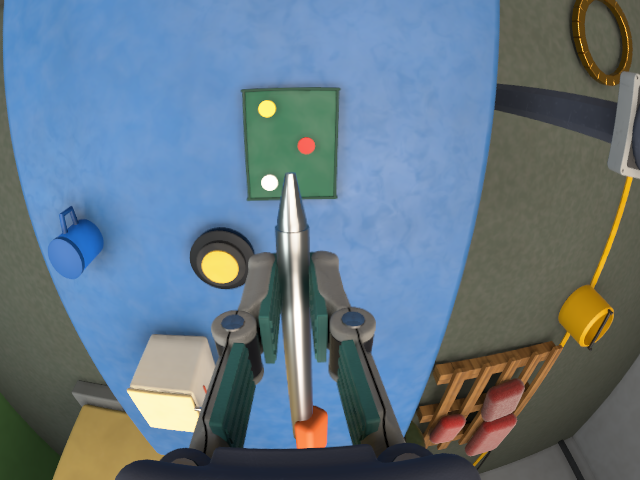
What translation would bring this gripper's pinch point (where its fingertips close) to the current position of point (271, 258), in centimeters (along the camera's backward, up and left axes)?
(0.0, 1.5, 1.0)

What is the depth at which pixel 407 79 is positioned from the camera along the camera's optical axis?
1.258 ft

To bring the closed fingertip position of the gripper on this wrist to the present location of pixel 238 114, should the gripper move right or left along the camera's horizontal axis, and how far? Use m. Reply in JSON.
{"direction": "left", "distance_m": 0.096}

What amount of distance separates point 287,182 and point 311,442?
15.5 centimetres

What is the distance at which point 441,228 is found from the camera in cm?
49.2

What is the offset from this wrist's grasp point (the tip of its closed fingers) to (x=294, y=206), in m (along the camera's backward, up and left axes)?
(0.013, 0.035, -0.001)

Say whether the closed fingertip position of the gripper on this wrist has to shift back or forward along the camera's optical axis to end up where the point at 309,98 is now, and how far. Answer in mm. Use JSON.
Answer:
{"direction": "forward", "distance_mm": 248}

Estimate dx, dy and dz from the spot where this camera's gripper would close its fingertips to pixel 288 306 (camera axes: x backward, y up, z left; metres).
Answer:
(-0.003, -0.006, 0.003)

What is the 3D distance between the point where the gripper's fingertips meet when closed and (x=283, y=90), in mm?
322

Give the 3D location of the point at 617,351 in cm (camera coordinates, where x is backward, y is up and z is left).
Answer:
(-240.2, -128.6, -343.1)

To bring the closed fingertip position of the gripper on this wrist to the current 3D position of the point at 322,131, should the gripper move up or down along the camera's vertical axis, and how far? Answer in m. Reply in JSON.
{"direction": "up", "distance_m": 0.165}

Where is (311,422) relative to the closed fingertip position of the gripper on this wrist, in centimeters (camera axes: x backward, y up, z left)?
(-3.8, -8.7, -0.6)

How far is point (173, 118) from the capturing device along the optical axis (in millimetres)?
383

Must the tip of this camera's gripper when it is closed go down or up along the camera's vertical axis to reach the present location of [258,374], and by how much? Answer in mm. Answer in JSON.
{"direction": "down", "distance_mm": 25}

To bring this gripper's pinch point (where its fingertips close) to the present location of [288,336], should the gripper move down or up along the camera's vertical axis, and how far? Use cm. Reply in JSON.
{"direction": "down", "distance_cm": 2.2}

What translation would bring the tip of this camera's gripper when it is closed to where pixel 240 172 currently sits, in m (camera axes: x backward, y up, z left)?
(-0.294, 0.116, 0.099)

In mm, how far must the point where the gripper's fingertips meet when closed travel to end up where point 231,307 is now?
435

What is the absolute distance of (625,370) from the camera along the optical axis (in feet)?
9.027

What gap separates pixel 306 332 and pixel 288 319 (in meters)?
0.012
